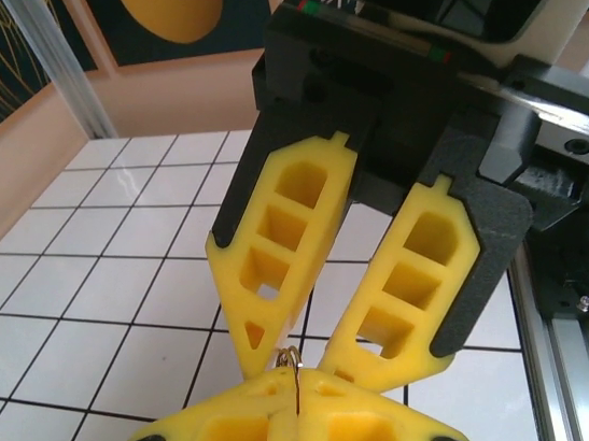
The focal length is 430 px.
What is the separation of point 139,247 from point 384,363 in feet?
1.719

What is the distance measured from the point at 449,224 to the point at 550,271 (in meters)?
0.384

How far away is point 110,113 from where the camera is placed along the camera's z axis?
2.806 feet

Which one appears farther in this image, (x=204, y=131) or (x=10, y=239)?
(x=204, y=131)

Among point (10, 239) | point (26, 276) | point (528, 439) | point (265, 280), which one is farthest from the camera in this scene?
point (10, 239)

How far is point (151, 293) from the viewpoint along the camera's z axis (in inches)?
19.86

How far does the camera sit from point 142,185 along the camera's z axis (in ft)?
2.219

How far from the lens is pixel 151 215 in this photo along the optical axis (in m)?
0.615

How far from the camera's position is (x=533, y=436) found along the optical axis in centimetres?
32.1

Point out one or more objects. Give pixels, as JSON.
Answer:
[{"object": "keyring", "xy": [291, 360]}]

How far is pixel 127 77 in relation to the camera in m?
0.792

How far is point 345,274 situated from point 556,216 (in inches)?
13.95

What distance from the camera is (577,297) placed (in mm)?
389

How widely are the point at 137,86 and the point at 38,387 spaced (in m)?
0.563

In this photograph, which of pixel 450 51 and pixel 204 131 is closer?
pixel 450 51

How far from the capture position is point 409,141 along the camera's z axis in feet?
0.396

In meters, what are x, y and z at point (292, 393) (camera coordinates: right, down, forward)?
(0.000, 0.032, 0.077)

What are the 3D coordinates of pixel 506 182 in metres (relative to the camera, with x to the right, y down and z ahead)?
(0.049, -0.009, 0.099)
